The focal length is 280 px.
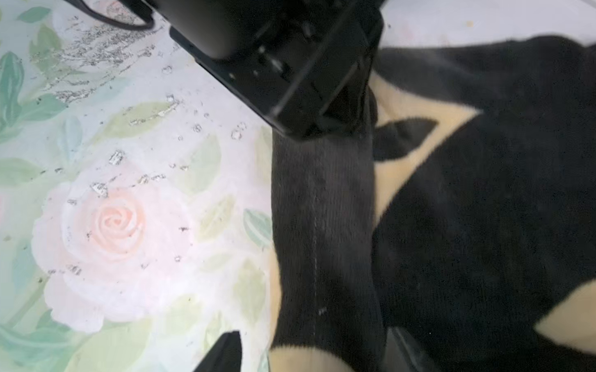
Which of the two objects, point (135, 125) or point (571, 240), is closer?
point (571, 240)

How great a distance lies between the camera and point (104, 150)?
21.8 cm

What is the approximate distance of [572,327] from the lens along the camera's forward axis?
16.0 centimetres

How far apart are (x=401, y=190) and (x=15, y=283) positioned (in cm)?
27.4

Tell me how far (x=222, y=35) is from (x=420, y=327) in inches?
7.14

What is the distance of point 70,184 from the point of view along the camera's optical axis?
0.213m

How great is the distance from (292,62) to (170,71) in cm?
17.3

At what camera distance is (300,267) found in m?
0.172

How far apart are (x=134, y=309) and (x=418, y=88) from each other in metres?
0.240

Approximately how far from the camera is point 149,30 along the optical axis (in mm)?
242

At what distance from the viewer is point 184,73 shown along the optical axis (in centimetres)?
23.3

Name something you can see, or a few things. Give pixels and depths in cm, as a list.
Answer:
- pillowcase [321, 226]: 17.5 cm

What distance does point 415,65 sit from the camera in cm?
19.0

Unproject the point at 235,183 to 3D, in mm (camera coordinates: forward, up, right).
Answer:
(212, 2, -47)

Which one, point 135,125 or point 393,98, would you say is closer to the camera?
point 393,98

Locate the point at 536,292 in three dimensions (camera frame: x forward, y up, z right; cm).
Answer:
(16.4, -6.0, 14.4)

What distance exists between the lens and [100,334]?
190 mm

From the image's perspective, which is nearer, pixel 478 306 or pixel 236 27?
pixel 236 27
